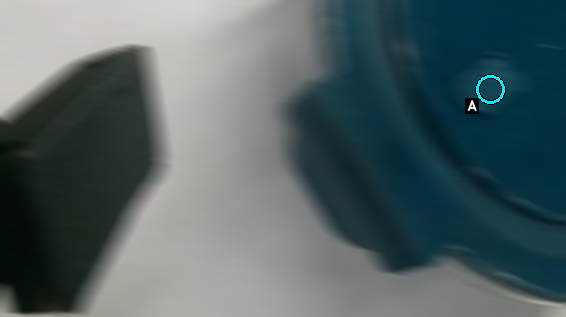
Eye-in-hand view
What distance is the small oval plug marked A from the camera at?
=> ~13.9 cm
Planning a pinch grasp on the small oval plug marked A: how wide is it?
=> ~1.1 cm
